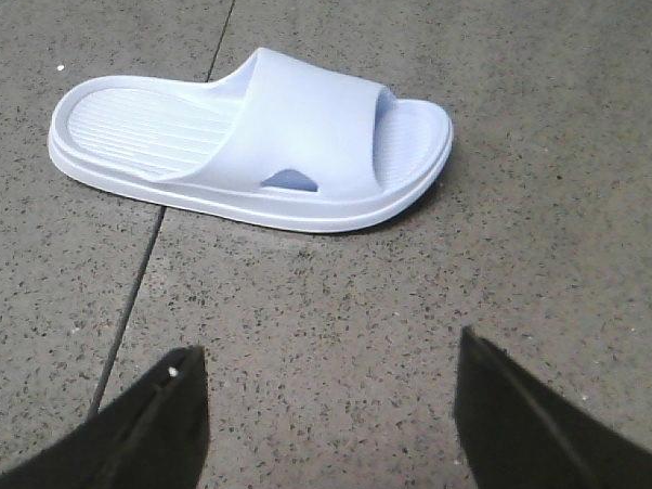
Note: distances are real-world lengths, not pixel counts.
I want to know how far the spot at x=240, y=146 is from the spot at x=127, y=59. Roughly is fine. Roughly 7 inches in a straight line.
Less than 20 inches between the lens and the spot at x=240, y=146? True or false? True
Give the depth of the spot at x=454, y=474 relative to the camera. Roughly is fine. 9 inches.
distance from camera to the spot at x=192, y=354? Roughly is fine. That's 4 inches.
Report the depth value at the spot at x=227, y=203. Roughly is fine. I'd say 12 inches.
Tell me the distance from the viewpoint to the spot at x=127, y=59. Roughly is fine. 16 inches, roughly.
Quick one: depth of the spot at x=386, y=245? Roughly is fine. The spot at x=386, y=245 sits about 12 inches away.
Is the spot at x=59, y=37 less than 8 inches out from the lens? True or false? False
